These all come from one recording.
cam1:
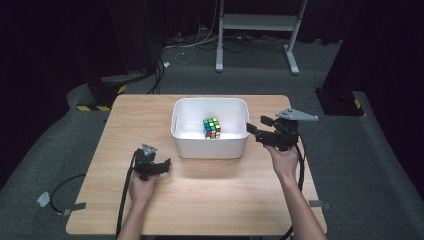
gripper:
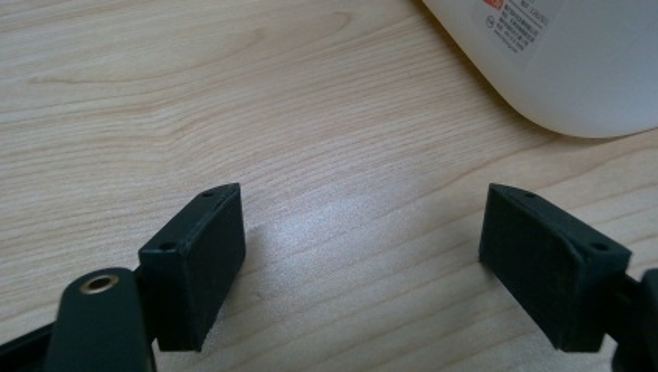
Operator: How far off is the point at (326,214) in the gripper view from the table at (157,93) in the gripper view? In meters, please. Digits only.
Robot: 0.090
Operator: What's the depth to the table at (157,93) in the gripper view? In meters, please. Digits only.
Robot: 0.141
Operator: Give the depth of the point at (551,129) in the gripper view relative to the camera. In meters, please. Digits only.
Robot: 0.128
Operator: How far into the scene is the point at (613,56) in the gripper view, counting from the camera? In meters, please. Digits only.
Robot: 0.097
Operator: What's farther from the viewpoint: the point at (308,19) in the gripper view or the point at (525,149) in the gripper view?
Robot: point at (308,19) in the gripper view
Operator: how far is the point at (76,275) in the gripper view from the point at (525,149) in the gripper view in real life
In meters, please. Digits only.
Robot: 0.163
